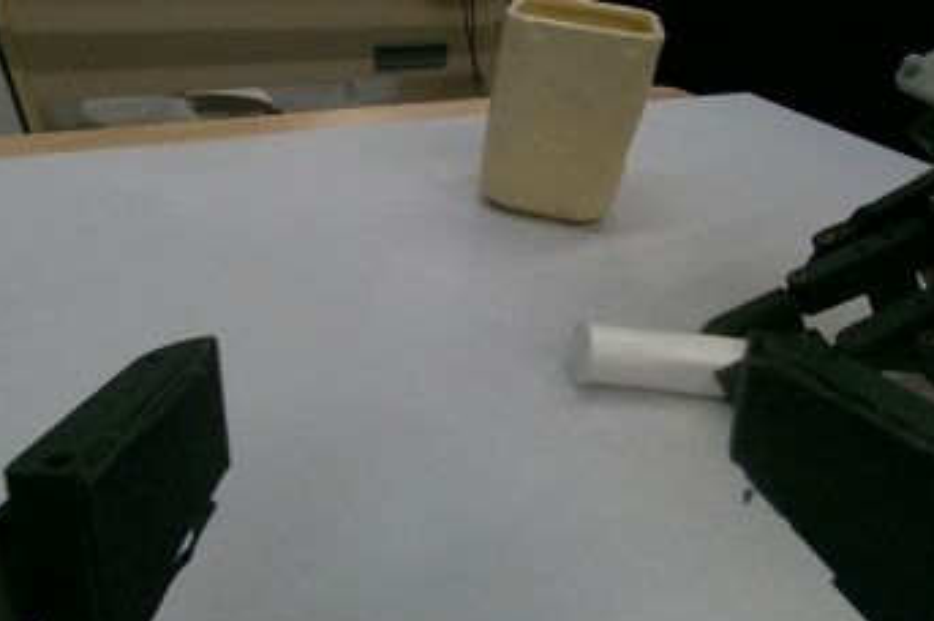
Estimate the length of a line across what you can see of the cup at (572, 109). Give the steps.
Physical span ≈ 8.1 cm
Edges: (490, 95), (637, 121)
Span in the image = √((637 - 490)² + (121 - 95)²) = 149 px
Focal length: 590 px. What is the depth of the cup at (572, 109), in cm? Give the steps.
Depth = focal length · physical span / span in the image = 590 · 8.1 / 149 = 32.1 cm
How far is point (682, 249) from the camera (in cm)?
34.9
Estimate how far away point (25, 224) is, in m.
0.309
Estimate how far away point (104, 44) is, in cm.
121.9
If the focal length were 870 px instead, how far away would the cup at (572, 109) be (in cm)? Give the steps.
Depth = focal length · physical span / span in the image = 870 · 8.1 / 149 = 47.3 cm
